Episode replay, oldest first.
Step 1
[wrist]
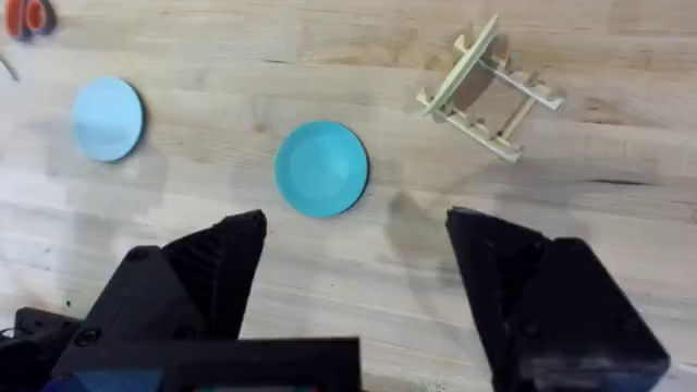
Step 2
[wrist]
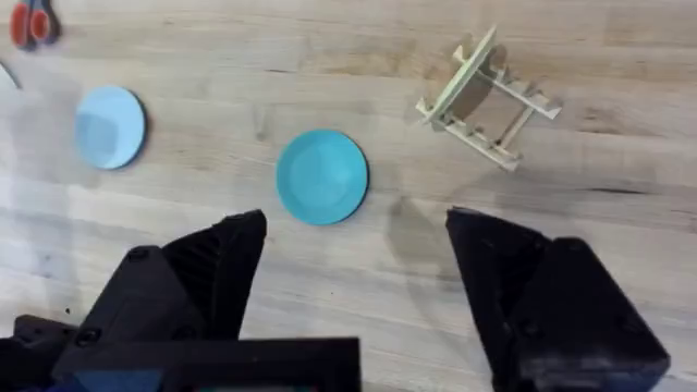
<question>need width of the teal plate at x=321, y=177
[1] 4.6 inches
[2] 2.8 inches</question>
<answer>[1]</answer>
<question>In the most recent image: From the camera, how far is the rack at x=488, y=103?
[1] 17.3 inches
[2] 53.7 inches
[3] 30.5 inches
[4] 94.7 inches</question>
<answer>[1]</answer>
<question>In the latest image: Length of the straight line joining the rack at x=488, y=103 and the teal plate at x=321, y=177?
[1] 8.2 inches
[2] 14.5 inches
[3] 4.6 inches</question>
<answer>[1]</answer>
